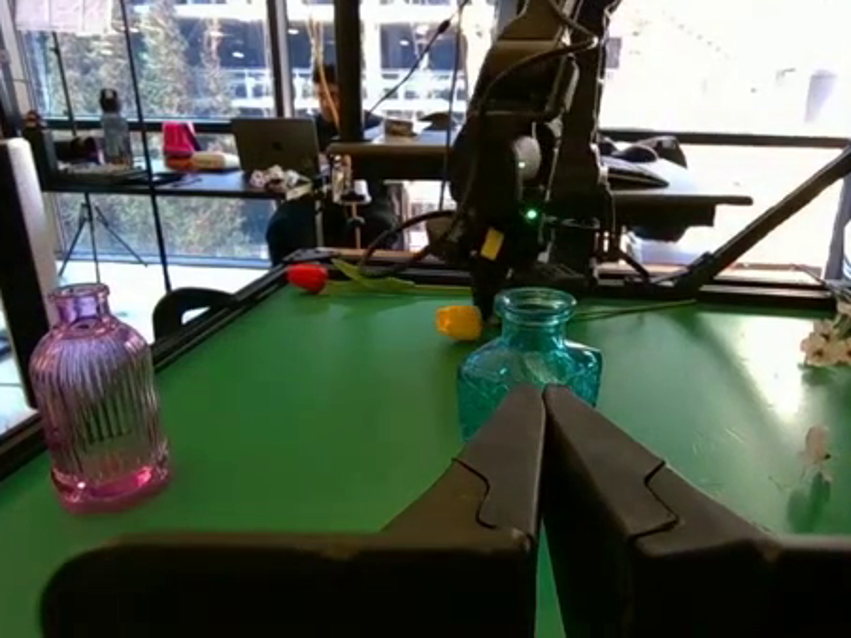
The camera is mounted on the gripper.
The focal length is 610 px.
> How much lateral travel brings the tool tip in line with the pink vase?
A) left: 23 centimeters B) right: 23 centimeters
A) left: 23 centimeters
> Along the gripper's pointing direction, would the pink vase lie beyond a 51 centimeters advance?
A) No B) Yes
A) No
